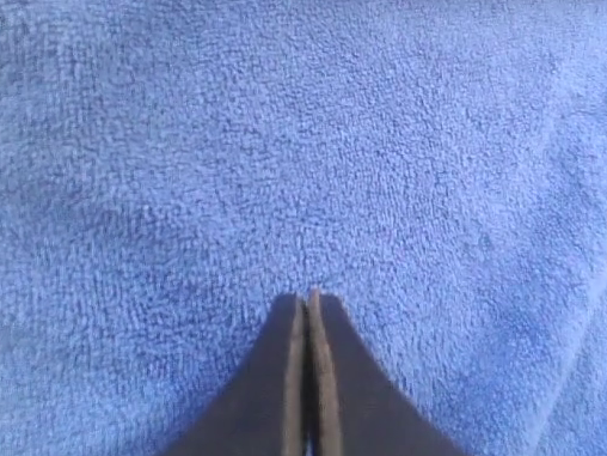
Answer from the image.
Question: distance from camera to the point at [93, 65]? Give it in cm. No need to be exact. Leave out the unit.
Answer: 11

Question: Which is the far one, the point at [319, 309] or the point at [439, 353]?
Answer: point at [439, 353]

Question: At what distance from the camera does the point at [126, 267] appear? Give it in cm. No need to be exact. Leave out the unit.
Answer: 11

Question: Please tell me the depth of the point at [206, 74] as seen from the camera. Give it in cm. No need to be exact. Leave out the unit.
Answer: 12

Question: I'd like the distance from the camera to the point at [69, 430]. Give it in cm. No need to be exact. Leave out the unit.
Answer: 10

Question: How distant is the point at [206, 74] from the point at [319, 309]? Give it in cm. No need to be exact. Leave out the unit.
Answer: 5

